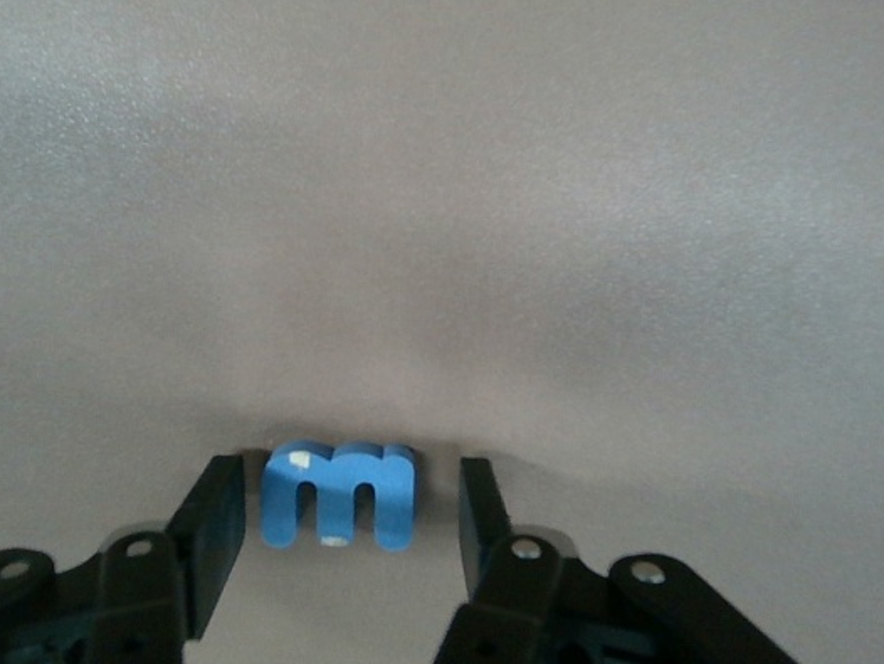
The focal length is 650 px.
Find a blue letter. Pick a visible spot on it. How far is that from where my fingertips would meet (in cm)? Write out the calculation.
Where the fingertips would meet: pixel (349, 514), depth ≈ 16.4 cm
Blue letter: pixel (338, 471), depth ≈ 15.3 cm
Ahead = object depth - fingertip depth = 15.3 - 16.4 = -1.1 cm
Right of the fingertips ≈ -0.2 cm
Down from the fingertips ≈ -1.4 cm
Total distance = sqrt(ahead^2 + right^2 + down^2) = sqrt((-1.1)^2 + (-0.2)^2 + (-1.4)^2) = 1.8 cm
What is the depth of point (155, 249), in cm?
15.3
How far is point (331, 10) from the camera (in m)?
0.15
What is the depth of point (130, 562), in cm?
11.1
